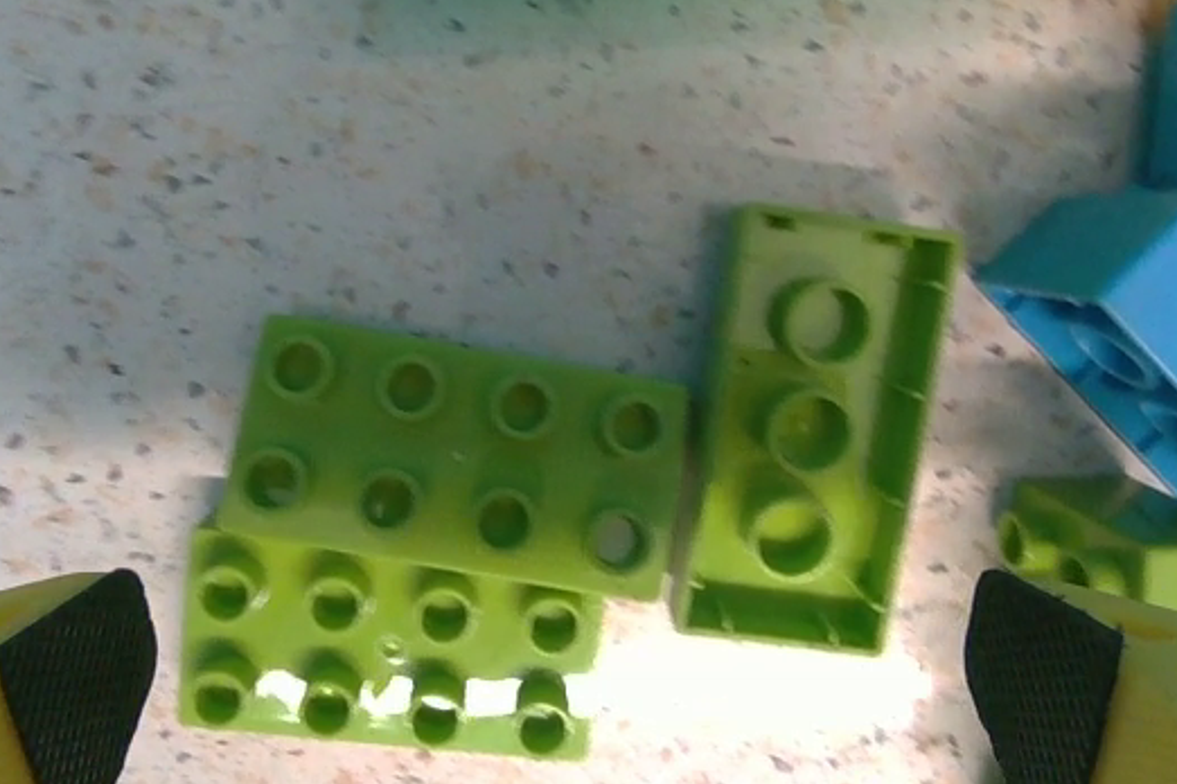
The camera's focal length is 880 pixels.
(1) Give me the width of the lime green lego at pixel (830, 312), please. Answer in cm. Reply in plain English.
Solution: Edge to edge, the lime green lego at pixel (830, 312) spans 3.1 cm.
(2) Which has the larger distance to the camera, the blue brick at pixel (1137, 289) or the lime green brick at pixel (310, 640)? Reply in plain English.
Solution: When the blue brick at pixel (1137, 289) and the lime green brick at pixel (310, 640) are compared by camera distance, the farther is the lime green brick.
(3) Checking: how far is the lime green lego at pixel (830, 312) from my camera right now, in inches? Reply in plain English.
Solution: The distance from the camera to the lime green lego at pixel (830, 312) is 5.1 in.
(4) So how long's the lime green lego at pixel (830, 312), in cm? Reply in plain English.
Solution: Measured end to end, the lime green lego at pixel (830, 312) is approximately 6.3 cm.
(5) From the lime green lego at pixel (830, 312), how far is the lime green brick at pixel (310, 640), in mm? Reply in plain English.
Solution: distance from the lime green lego at pixel (830, 312) to the lime green brick at pixel (310, 640) is roughly 92 mm
